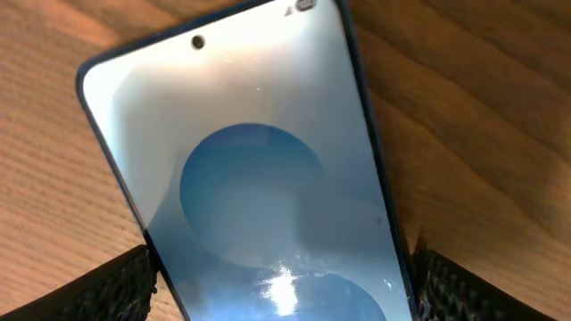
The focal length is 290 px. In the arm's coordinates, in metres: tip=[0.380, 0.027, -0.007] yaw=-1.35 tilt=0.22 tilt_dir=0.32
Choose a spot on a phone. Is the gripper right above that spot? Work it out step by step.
Phone: at (227, 107)
Going straight down, the gripper lands at: (284, 263)
Offset right in the image ≈ -0.016 m
Offset up in the image ≈ 0.051 m
Image right, in the arm's axes = (cos(yaw), sin(yaw)) = (cos(-1.35), sin(-1.35)) = (0.219, -0.976)
Image up, in the arm's axes = (-sin(yaw), cos(yaw)) = (0.976, 0.219)
Move = offset right × image right + offset up × image up = -0.016 × (0.219, -0.976) + 0.051 × (0.976, 0.219) = (0.046, 0.027) m
Target = tip + move = (0.380, 0.027) + (0.046, 0.027) = (0.426, 0.054) m
Length of the move = √(0.046² + 0.027²) = 0.053 m
Lined up (within 0.02 m)? 0.053 ≥ 0.02, so no
